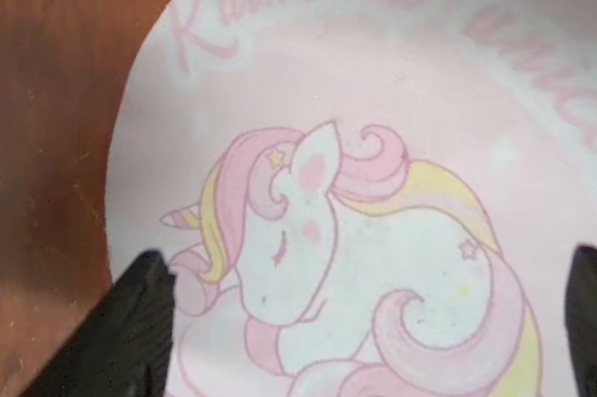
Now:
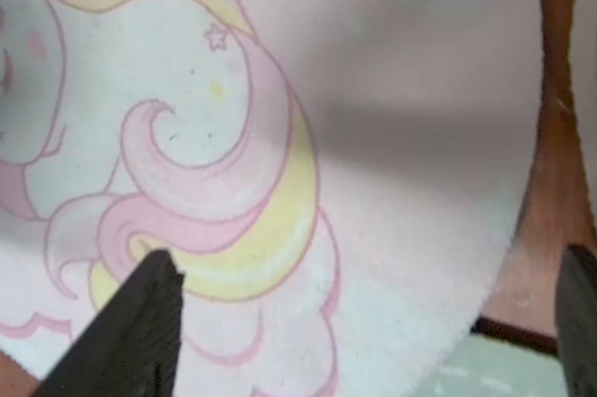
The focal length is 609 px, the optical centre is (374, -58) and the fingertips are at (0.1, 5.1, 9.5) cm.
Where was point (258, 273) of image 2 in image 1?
out of view
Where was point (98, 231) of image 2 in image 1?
[340, 391]
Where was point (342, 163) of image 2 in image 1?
[562, 362]
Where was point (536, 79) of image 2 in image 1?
out of view
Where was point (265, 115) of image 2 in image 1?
[502, 314]
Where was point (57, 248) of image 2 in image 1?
out of view
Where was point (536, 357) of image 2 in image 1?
out of view
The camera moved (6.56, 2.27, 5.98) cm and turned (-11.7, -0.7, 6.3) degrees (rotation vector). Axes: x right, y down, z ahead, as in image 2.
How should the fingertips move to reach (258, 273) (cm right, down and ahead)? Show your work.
Same point in image 1: out of view, so can't triangulate
Estimated depth ≈ 12.6 cm
Right of the camera ≈ -2.4 cm
Down from the camera ≈ 6.4 cm
From the fingertips = (right, down, depth) − fingertips = (-2.4, 6.4, 12.6) − (0.1, 5.1, 9.5) = (-2.5, 1.3, 3.1) cm
Would the fingertips close on that exact spot? no
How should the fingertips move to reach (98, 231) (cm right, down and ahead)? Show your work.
Same point in image 1: (340, 391)
Lens distortion: small
With the camera's turn undone = (340, 391) rotated by (11.7, 0.7, -6.3) degrees = (388, 223)
Disparity in x = 388 − 98 = 290 px
Pixels from centre = 388 − 374 = 14 px
Depth = (focal length × move right − pixels from centre × move ahead) ÷ disparity = (609 × 6.56 − 14 × 5.98) ÷ 290 = (3995.04 − 83.72) ÷ 290 = 3911.32 ÷ 290 = 13.5 cm
Right of the camera ≈ -6.1 cm
Down from the camera ≈ 6.0 cm
From the fingertips = (right, down, depth) − fingertips = (-6.1, 6.0, 13.5) − (0.1, 5.1, 9.5) = (-6.2, 0.9, 4.0) cm
Would the fingertips close on that exact spot? no
